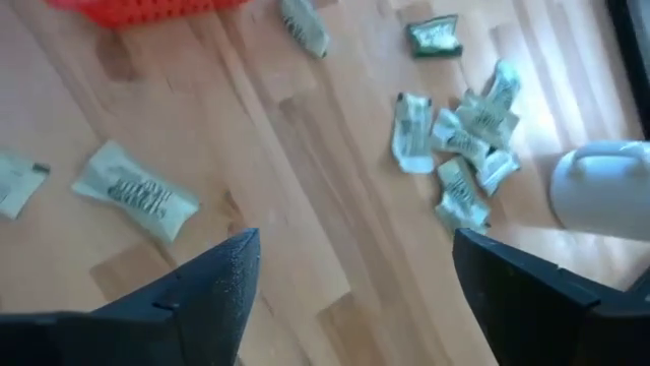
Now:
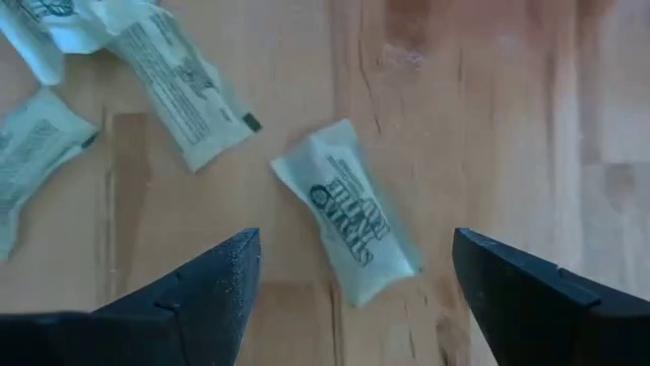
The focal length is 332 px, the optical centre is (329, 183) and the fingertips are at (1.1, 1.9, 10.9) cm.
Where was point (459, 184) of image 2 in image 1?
[199, 149]
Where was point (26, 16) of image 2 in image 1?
out of view
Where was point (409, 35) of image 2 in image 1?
[125, 72]
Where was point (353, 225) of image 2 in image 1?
[144, 199]
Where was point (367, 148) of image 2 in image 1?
[131, 152]
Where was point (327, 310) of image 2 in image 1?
[157, 254]
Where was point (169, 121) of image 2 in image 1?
out of view
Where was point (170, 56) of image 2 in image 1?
out of view
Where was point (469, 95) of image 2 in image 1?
[182, 96]
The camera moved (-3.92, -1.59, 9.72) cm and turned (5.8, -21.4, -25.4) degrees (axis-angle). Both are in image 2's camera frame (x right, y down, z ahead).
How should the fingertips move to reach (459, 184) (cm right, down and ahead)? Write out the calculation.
Match in image 1: (199, 149)
Lens distortion: small
Without the rotation = (199, 149) rotated by (-5.8, 21.4, 25.4) degrees = (344, 161)
Shift in x = 344 - 459 = -115 px
Pixels from centre = 344 - 329 = 15 px
Depth = (focal length * move right - pixels from centre * move ahead) / shift = (332 * (-3.92) - 15 * 9.72) / (-115) = (-1301.44 - 145.8) / (-115) = -1447.24 / (-115) = 12.6 cm
Right of the camera = (x - centre x) * depth / focal length = (459 - 329) * 12.6 / 332 = 4.9 cm
Down from the camera = (y - centre y) * depth / focal length = (184 - 183) * 12.6 / 332 = 0.0 cm
Offset = (right, down, depth) - fingertips = (4.9, 0.0, 12.6) - (1.1, 1.9, 10.9) = (3.8, -1.9, 1.7) cm
Between the fingers? no
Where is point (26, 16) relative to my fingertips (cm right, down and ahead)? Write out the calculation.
Match in image 1: out of view, so can't triangulate
Depth ~ 11.6 cm
Right of the camera = (x - centre x) * depth / focal length = (26 - 329) * 11.6 / 332 = -10.6 cm
Down from the camera = (y - centre y) * depth / focal length = (16 - 183) * 11.6 / 332 = -5.8 cm
Offset = (right, down, depth) - fingertips = (-10.6, -5.8, 11.6) - (1.1, 1.9, 10.9) = (-11.7, -7.7, 0.7) cm
Between the fingers? no
